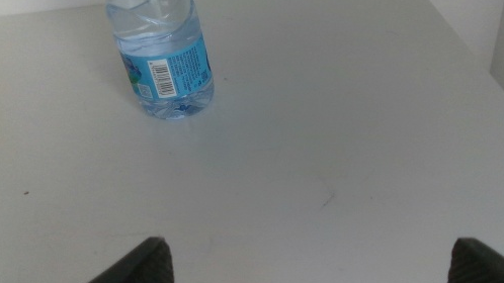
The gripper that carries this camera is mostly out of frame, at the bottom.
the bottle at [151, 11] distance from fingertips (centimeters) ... 27
